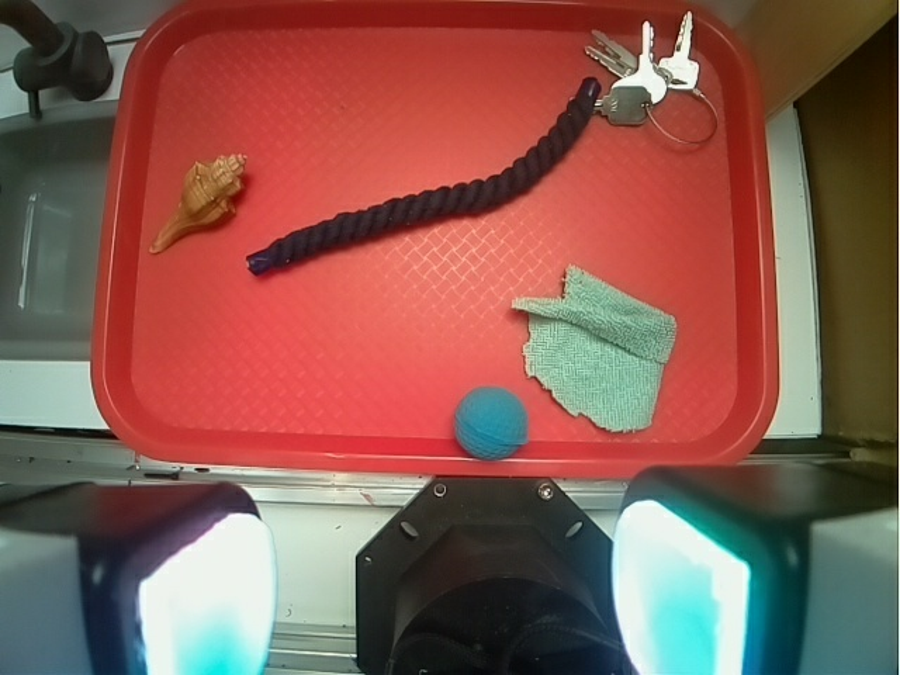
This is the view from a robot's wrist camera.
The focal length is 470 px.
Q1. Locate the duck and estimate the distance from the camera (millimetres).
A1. not in this picture

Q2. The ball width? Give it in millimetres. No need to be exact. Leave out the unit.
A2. 40

